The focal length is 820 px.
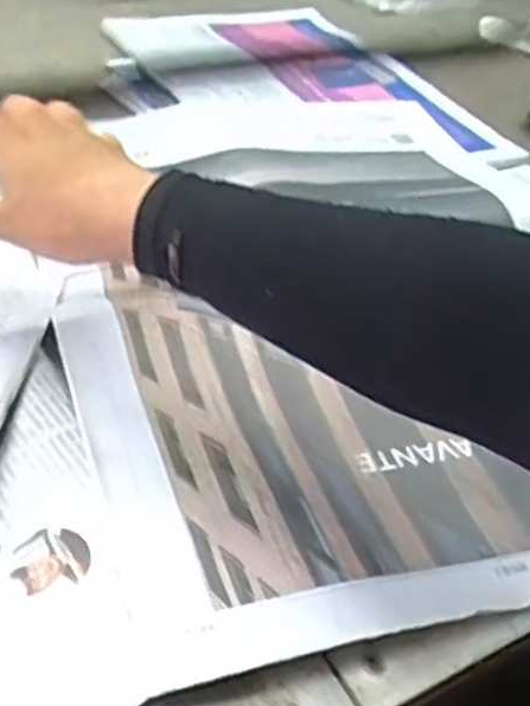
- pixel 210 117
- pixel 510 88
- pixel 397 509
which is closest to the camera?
pixel 397 509

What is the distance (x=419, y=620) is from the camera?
390mm

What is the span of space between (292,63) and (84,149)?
0.50 meters

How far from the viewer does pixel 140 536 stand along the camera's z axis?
0.40 metres

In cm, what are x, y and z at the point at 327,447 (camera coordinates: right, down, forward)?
(3.6, 5.4, 47.4)

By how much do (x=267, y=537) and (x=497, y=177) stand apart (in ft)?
1.34

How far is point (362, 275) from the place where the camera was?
0.38m

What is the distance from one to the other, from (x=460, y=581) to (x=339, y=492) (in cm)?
7.7

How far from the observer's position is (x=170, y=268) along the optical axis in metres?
0.39

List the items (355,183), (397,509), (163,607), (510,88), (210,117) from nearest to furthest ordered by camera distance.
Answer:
(163,607)
(397,509)
(355,183)
(210,117)
(510,88)

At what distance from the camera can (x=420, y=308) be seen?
0.37 m

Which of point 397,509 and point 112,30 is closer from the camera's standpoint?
point 397,509

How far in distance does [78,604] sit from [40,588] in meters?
0.02

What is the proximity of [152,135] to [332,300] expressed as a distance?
407 millimetres

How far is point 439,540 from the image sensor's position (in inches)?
17.20

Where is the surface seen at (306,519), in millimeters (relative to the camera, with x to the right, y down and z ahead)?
(21, 86, 422)

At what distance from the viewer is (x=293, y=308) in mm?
378

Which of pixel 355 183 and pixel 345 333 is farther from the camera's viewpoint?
pixel 355 183

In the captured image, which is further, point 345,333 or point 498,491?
point 498,491

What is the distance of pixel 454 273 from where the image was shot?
369mm

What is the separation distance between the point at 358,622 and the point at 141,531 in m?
0.11

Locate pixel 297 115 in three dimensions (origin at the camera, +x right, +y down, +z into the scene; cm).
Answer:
(3.0, -22.7, 79.7)

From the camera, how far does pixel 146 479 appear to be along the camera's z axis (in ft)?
1.40
